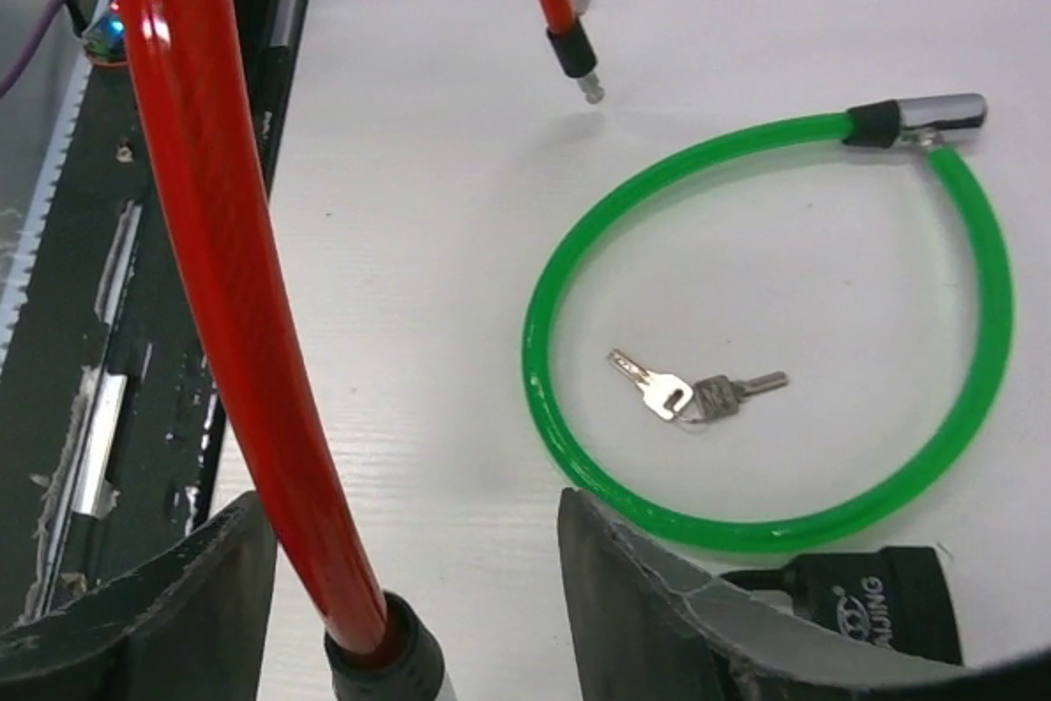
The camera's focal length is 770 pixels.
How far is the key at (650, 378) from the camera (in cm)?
34.0
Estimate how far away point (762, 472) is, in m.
0.32
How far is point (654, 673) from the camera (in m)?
0.09
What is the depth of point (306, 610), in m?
0.32
